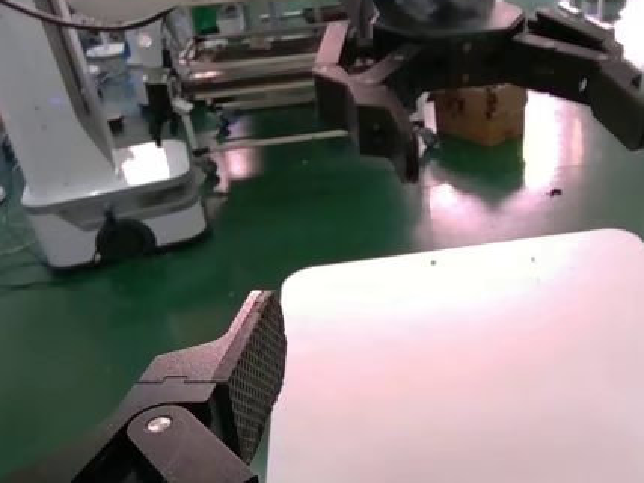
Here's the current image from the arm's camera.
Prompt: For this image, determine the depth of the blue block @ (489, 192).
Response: I don't see a blue block.

